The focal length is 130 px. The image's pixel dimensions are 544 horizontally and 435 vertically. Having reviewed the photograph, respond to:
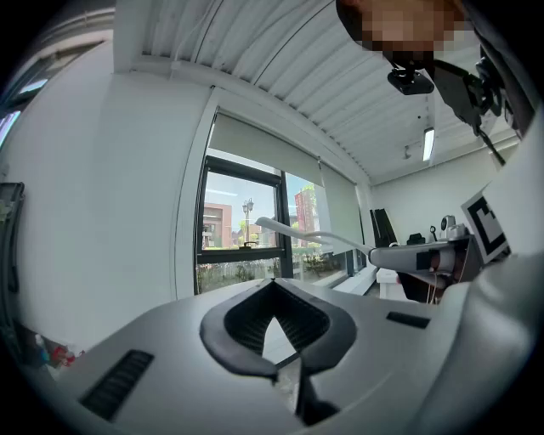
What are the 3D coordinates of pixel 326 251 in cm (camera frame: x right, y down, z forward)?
(86.9, 54.9, 189.8)

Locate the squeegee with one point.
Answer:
[316, 234]

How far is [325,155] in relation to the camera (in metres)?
2.109

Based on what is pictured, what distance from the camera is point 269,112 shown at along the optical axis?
1.344 m

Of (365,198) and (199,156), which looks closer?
(199,156)

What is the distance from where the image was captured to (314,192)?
188.3 centimetres

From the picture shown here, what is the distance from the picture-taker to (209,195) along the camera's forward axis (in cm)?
106.1

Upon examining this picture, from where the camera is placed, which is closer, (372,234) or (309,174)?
(309,174)

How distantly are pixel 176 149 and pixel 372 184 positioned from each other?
4730 millimetres

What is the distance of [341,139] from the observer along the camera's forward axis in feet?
6.703

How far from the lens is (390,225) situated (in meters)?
2.441

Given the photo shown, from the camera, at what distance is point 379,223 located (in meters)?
2.645

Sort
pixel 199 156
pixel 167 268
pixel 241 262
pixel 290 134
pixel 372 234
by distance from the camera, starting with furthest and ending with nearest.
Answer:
pixel 372 234
pixel 290 134
pixel 241 262
pixel 199 156
pixel 167 268

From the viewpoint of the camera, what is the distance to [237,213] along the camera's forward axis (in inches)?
46.91

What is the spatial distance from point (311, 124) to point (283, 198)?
134.2 cm

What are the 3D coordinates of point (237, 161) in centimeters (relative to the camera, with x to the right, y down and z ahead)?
(-34.7, -56.6, 123.0)

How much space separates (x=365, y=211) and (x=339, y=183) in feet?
4.133

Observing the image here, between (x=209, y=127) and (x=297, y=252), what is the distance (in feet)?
5.118
